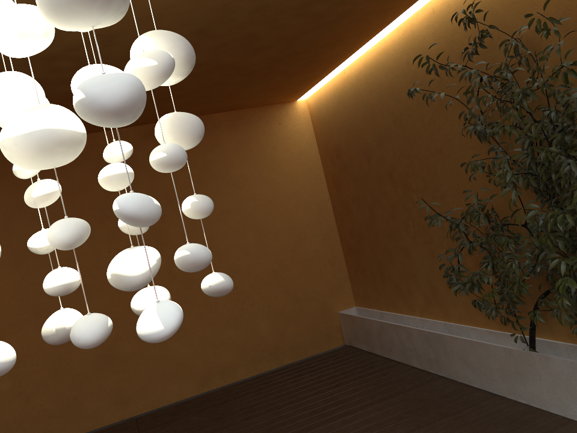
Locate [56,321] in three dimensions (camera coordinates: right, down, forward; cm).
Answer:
(-55, 25, 127)

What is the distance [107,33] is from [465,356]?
11.5 feet

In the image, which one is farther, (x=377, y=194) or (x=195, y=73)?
(x=377, y=194)

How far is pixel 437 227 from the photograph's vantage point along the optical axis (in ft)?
15.2

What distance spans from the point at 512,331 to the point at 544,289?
532mm

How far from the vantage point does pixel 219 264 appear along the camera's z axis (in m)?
6.00

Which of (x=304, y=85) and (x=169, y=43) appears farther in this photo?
(x=304, y=85)

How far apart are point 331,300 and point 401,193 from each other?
1.93 m

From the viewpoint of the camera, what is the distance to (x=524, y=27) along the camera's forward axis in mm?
3120

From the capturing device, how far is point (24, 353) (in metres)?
5.28

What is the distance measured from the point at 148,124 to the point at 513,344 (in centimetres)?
421

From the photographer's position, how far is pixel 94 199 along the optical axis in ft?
18.4

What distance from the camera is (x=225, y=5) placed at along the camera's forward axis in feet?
10.7

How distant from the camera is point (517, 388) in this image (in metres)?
3.75

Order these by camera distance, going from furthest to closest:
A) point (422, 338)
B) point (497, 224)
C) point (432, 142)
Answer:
point (422, 338)
point (432, 142)
point (497, 224)

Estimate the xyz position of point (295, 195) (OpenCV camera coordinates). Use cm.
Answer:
(8, -25, 637)

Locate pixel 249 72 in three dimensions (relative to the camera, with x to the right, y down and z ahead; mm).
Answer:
(-349, -1302, 4823)

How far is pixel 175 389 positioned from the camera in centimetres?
573

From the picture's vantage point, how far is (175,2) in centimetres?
307

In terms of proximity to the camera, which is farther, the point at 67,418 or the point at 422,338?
the point at 67,418

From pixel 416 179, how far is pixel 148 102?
8.44 ft

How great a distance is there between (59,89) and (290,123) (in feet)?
9.70

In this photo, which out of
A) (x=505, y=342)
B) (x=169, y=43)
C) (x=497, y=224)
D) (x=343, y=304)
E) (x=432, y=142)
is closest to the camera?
(x=169, y=43)
